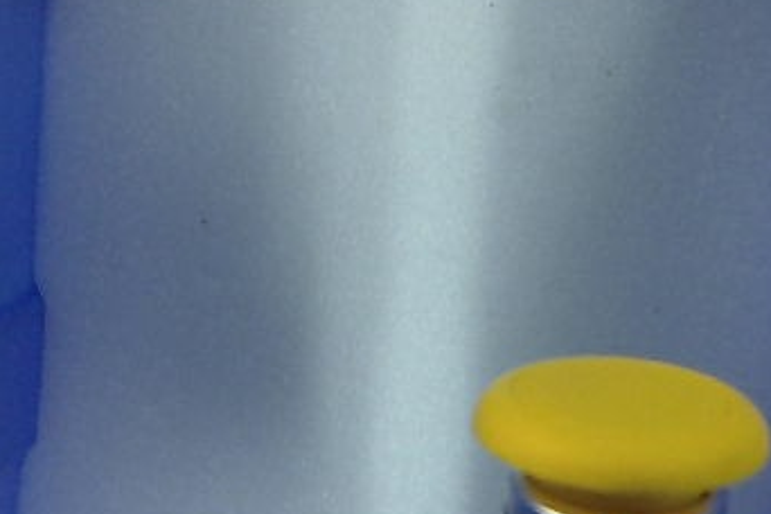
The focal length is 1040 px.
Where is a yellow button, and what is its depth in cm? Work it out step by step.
Position in the image: (614, 436)
Edges: (479, 437), (769, 437)
Span in pixels = 769 - 479 = 290 px
Real span ~ 4.1 cm
Distance = focal length * real span / span in pixels = 1040 * 4.1 / 290 = 14.7 cm
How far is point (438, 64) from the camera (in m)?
0.238
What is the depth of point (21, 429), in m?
0.223
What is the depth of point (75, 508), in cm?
23.5
